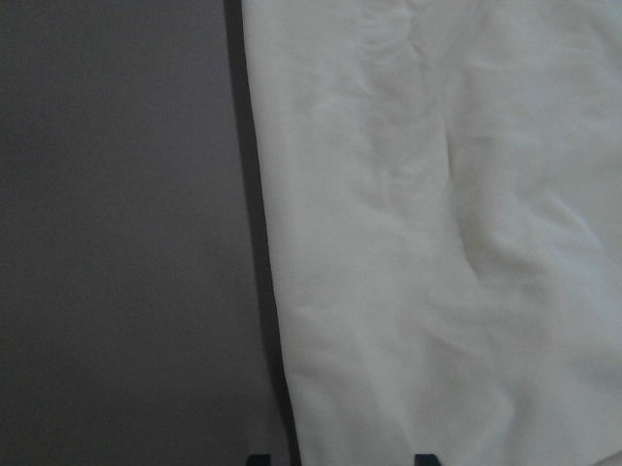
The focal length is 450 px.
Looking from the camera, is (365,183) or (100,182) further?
(365,183)

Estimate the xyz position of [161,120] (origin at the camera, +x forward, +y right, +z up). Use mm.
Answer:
(168, -56, 43)

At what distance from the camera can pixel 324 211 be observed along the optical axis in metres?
0.173

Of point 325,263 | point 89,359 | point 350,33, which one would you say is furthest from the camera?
point 350,33

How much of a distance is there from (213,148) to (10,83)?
0.073m

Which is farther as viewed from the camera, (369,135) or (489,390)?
(369,135)

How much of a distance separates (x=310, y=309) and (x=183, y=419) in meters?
0.057

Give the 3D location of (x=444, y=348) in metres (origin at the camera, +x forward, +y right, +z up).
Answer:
(0.168, 0.050, -0.042)

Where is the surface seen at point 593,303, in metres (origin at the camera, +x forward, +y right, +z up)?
(0.181, 0.113, -0.027)

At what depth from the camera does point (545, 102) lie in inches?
8.17

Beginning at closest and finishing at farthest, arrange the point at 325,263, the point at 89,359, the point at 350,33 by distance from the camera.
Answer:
the point at 89,359
the point at 325,263
the point at 350,33

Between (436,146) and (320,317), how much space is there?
87mm

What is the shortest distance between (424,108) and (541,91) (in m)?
0.062

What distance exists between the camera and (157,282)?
157 millimetres

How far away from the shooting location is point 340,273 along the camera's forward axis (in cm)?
17.0

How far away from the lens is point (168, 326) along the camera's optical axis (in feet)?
0.510

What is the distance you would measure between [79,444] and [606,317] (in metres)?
0.198

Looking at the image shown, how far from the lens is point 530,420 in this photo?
16.3 cm

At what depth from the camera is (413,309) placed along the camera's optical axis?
171 millimetres

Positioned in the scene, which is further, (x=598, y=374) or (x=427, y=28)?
(x=427, y=28)

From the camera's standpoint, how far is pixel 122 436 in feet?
0.479

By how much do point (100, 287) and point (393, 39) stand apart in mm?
155

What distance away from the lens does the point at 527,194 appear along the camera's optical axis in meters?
0.188
